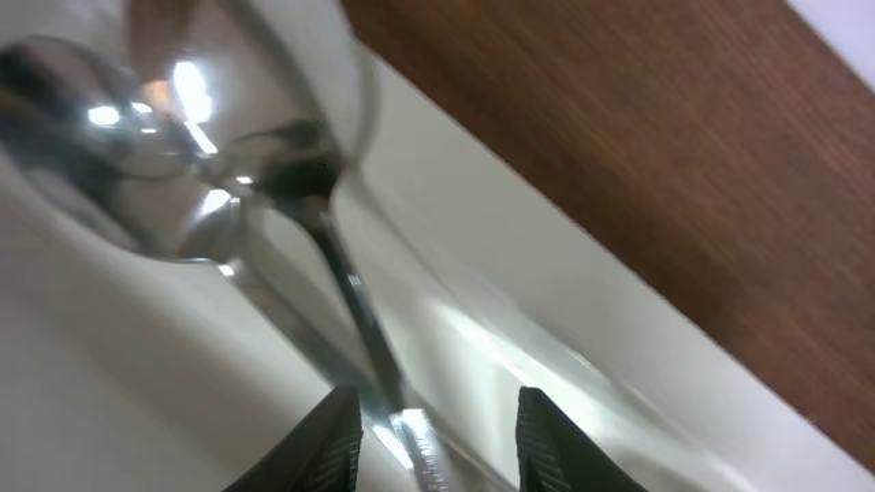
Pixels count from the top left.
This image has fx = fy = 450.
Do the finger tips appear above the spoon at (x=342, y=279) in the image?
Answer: No.
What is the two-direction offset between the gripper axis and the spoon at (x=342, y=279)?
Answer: Correction is 2.8 cm left and 0.6 cm up.
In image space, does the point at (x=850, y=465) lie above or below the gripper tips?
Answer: In the image, the point at (x=850, y=465) is below the gripper tips.
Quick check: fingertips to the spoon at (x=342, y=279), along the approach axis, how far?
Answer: 4.6 cm ahead.
